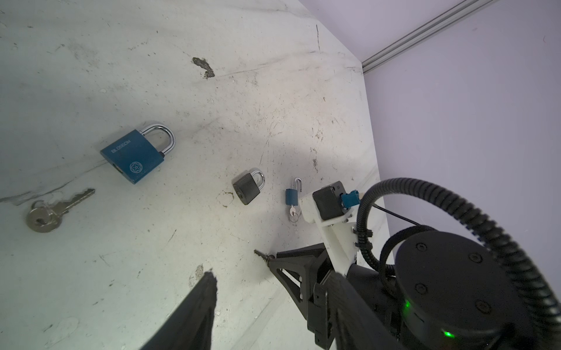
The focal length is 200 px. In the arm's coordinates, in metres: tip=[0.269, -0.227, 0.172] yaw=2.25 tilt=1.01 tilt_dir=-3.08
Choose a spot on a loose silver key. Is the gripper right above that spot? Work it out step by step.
Loose silver key: at (54, 208)
Spot straight below the gripper: (171, 261)
Offset right in the image ≈ -0.092 m
Offset up in the image ≈ 0.042 m
Image right, in the arm's axes = (cos(yaw), sin(yaw)) = (cos(2.25), sin(2.25)) = (-0.628, 0.778)
Image up, in the arm's axes = (-sin(yaw), cos(yaw)) = (-0.778, -0.628)
Move = offset right × image right + offset up × image up = -0.092 × (-0.628, 0.778) + 0.042 × (-0.778, -0.628) = (0.025, -0.098) m
Goal = tip + move = (0.269, -0.227) + (0.025, -0.098) = (0.294, -0.325) m
Length of the move = √(0.025² + (-0.098)²) = 0.101 m
Lined up (within 0.02 m)? 0.101 ≥ 0.02, so no
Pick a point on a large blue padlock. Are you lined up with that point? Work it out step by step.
Large blue padlock: at (136, 157)
Spot straight below the gripper: (171, 261)
Offset right in the image ≈ -0.047 m
Offset up in the image ≈ 0.090 m
Image right, in the arm's axes = (cos(yaw), sin(yaw)) = (cos(2.25), sin(2.25)) = (-0.628, 0.778)
Image up, in the arm's axes = (-sin(yaw), cos(yaw)) = (-0.778, -0.628)
Move = offset right × image right + offset up × image up = -0.047 × (-0.628, 0.778) + 0.090 × (-0.778, -0.628) = (-0.041, -0.093) m
Goal = tip + move = (0.269, -0.227) + (-0.041, -0.093) = (0.228, -0.320) m
Length of the move = √((-0.041)² + (-0.093)²) = 0.102 m
Lined up (within 0.02 m)? 0.102 ≥ 0.02, so no
